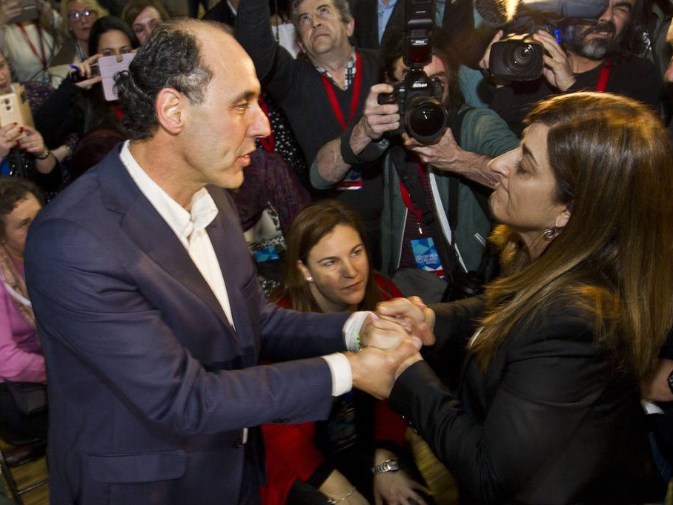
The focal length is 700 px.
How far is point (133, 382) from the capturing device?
1.32m

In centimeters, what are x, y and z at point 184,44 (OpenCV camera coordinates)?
(-29, -41, 139)

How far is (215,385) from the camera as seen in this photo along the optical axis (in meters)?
1.38

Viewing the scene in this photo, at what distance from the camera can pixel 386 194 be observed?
267 centimetres

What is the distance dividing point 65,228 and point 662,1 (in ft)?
9.51

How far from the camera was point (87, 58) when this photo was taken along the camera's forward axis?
13.3ft

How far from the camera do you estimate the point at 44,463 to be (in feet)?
10.3

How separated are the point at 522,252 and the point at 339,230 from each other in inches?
32.9

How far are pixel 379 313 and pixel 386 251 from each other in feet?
3.20

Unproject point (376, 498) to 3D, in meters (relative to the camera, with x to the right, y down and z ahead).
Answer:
(0.12, 0.75, 2.15)

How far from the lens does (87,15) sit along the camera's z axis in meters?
4.63

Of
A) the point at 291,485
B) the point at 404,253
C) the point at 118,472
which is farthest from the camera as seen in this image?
the point at 404,253

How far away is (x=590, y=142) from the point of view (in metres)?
1.28

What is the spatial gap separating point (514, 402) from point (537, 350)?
99 mm

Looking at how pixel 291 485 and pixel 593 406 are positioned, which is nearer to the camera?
pixel 593 406

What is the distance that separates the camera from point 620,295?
1257mm

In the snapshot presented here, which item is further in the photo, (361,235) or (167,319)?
(361,235)

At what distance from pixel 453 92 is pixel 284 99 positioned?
2.43 ft

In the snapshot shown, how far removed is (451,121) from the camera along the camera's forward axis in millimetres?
2505

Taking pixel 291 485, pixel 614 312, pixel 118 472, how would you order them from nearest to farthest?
1. pixel 614 312
2. pixel 118 472
3. pixel 291 485

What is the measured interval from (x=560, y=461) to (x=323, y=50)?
214 centimetres

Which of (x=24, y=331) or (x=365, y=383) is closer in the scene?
(x=365, y=383)

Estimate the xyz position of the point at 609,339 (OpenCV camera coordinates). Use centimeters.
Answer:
(47, 15, 120)
